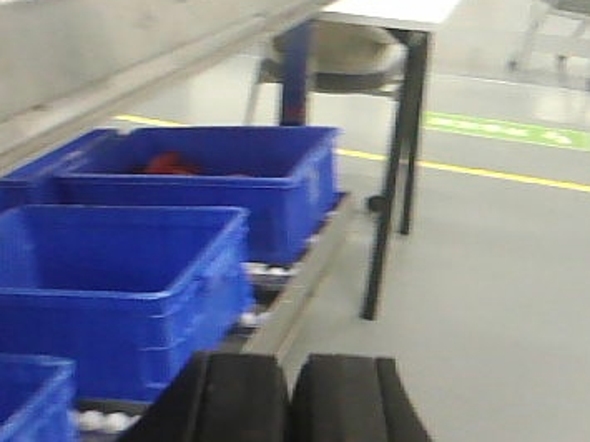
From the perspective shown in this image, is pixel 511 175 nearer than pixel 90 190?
No

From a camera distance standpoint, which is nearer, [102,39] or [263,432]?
[263,432]

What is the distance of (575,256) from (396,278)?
1.990ft

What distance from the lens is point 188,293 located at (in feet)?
3.22

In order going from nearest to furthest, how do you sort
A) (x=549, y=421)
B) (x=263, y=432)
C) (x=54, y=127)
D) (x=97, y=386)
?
(x=263, y=432)
(x=54, y=127)
(x=97, y=386)
(x=549, y=421)

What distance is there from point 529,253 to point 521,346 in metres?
0.59

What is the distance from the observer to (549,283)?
7.837 ft

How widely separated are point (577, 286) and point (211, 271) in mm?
1649

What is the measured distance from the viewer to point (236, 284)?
1.04 meters

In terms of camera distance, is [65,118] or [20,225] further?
[20,225]

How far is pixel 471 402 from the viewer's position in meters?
1.82

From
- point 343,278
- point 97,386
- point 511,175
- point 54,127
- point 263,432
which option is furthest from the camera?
point 511,175

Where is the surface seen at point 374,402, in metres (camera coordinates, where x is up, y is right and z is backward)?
(-0.024, 0.011, -0.110)

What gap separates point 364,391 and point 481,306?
2.19m

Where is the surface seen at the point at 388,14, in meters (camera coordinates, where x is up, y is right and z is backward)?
(0.479, 0.215, -1.921)

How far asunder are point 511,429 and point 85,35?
1.40m

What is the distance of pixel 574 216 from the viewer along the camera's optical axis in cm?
288.8

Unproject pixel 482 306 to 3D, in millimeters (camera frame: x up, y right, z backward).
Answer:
(-231, 506, -2236)

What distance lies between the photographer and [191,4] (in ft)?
2.53

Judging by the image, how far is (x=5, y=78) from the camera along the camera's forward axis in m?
0.53

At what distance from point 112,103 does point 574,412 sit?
1.46 metres

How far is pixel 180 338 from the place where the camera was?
3.234ft

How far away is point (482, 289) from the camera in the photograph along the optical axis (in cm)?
232.4
